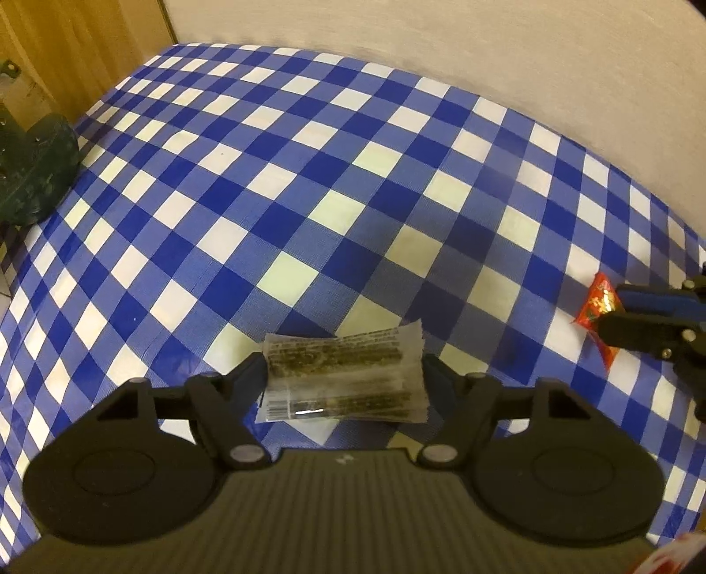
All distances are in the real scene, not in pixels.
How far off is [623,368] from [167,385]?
0.279 meters

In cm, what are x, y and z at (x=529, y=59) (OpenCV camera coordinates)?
(15.4, -18.8, 20.1)

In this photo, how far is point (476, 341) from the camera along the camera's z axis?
0.546 feet

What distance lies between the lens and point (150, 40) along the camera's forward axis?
11.87 inches

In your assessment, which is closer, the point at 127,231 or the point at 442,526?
the point at 442,526

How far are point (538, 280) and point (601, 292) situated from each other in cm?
4.4

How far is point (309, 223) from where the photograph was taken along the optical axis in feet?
0.654

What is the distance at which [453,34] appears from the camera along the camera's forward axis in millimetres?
215

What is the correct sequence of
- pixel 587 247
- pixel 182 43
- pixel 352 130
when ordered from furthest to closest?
1. pixel 182 43
2. pixel 352 130
3. pixel 587 247

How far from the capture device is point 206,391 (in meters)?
0.087

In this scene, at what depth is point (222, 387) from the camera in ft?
0.327

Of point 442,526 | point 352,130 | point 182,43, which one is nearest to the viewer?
point 442,526

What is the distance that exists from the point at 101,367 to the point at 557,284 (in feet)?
0.967

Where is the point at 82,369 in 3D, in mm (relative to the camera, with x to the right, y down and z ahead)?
(-180, 59, 166)

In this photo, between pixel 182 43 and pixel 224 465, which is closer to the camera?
pixel 224 465

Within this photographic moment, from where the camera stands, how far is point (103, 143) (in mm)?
254

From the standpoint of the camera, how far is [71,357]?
16.9 centimetres

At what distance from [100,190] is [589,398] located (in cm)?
39.7

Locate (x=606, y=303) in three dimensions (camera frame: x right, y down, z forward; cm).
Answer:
(13.6, 1.1, 13.4)

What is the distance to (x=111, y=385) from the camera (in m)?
0.162

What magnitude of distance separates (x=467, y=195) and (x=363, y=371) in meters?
0.132

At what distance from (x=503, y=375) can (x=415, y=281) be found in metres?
0.071

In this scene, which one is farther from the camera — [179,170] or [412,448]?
[179,170]
